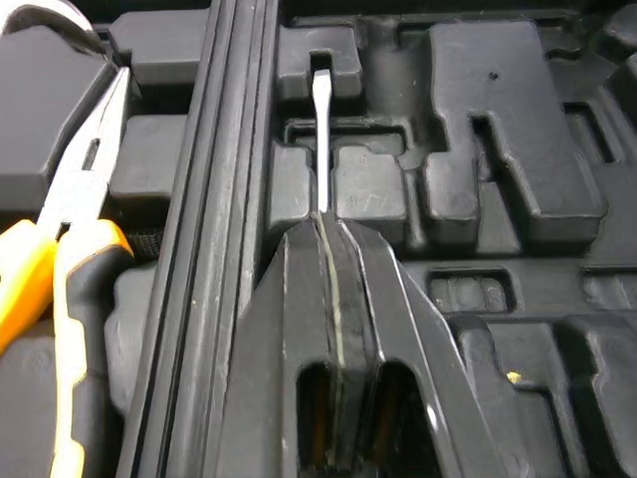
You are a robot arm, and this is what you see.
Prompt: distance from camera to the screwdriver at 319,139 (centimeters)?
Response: approx. 12.6 centimeters

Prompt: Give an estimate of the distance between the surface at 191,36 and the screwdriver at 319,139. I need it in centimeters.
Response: approx. 6.7 centimeters

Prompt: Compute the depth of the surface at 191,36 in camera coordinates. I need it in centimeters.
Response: approx. 14.4 centimeters

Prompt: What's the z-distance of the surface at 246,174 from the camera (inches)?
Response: approx. 4.3 inches

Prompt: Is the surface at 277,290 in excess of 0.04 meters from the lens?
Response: yes

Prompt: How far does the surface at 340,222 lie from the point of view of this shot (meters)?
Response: approx. 0.090 meters

